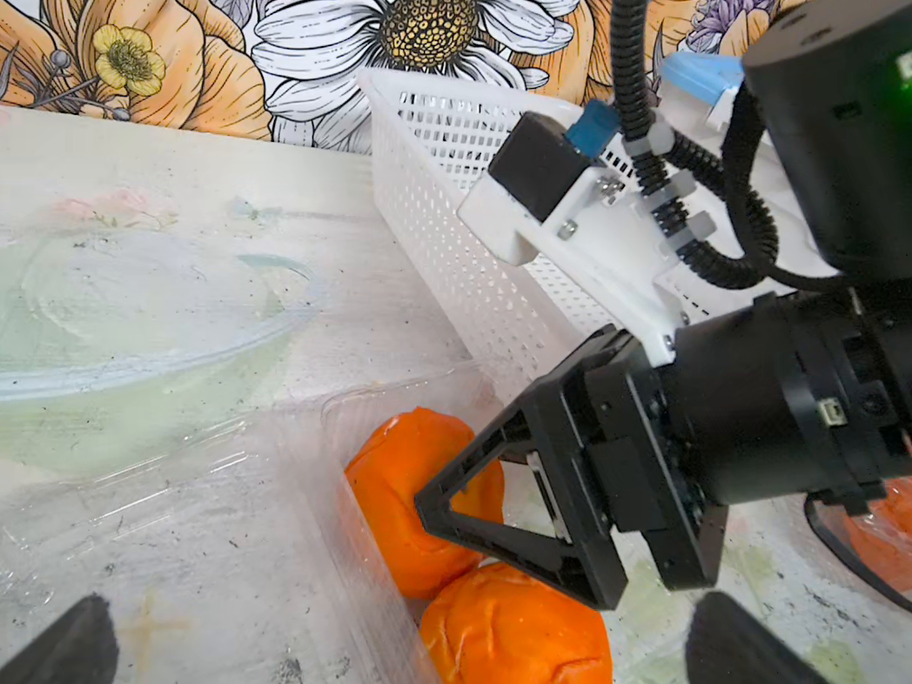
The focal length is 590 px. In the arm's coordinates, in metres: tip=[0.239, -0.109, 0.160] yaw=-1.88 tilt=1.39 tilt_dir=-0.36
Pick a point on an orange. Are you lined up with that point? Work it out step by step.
Orange: at (517, 645)
Spot straight below the gripper: below the image
Gap right in the image ≈ 0.069 m
Gap up in the image ≈ 0.048 m
Image right, in the arm's axes = (cos(yaw), sin(yaw)) = (cos(-1.88), sin(-1.88)) = (-0.304, -0.953)
Image up, in the arm's axes = (-sin(yaw), cos(yaw)) = (0.953, -0.304)
Move = gap right × image right + gap up × image up = 0.069 × (-0.304, -0.953) + 0.048 × (0.953, -0.304) = (0.025, -0.080) m
Goal = tip + move = (0.239, -0.109) + (0.025, -0.080) = (0.264, -0.189) m
Distance to move = √(0.025² + (-0.080)²) = 0.084 m
Lined up (within 0.02 m)? 0.084 ≥ 0.02, so no
